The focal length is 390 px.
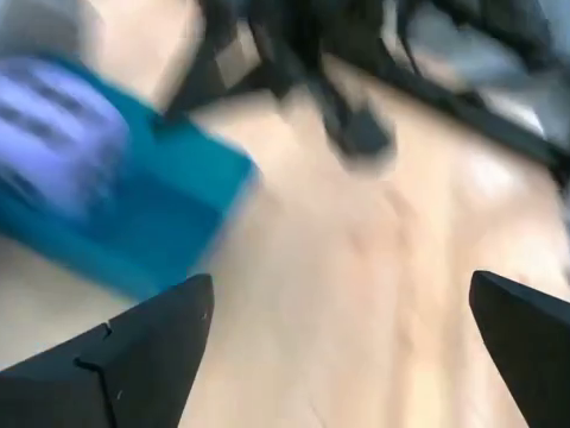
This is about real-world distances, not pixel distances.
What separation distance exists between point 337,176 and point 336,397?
230mm

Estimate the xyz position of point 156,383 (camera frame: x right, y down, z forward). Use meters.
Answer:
(-0.025, 0.033, 0.076)

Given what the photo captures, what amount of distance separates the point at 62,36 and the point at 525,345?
1.221ft

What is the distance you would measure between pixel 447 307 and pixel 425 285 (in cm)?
2.8

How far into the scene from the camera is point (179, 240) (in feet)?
1.044

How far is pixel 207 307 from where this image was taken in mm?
103

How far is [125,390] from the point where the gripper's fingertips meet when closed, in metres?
0.061

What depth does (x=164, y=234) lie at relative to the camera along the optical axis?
0.317m

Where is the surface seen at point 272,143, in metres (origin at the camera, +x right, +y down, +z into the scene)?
(-0.013, -0.078, 0.425)

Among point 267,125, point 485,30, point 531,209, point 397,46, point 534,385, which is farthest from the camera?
point 485,30

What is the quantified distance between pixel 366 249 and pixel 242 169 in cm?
14.8

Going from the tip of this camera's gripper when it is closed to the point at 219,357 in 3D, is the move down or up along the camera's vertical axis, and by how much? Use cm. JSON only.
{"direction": "down", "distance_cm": 8.1}

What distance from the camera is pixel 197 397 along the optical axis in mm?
253

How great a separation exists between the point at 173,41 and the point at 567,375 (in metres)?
0.518

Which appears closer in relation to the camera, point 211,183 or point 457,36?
point 211,183

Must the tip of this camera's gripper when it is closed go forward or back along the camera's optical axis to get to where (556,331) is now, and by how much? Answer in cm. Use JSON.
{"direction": "back", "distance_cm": 3.7}

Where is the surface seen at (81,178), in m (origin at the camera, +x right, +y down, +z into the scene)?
(-0.125, -0.022, 0.242)

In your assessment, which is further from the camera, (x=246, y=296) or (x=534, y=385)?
(x=246, y=296)

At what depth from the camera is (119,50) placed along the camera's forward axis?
1.451ft

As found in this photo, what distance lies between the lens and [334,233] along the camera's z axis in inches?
14.73

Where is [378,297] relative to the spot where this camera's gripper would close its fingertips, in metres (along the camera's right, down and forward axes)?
(0.069, 0.056, 0.235)

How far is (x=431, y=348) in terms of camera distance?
1.075 feet

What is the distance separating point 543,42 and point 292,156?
648 mm

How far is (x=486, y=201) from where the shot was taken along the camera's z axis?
484 millimetres

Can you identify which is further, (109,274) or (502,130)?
(502,130)

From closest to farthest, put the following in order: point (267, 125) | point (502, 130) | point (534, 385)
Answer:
point (534, 385), point (267, 125), point (502, 130)

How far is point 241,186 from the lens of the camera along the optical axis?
317mm
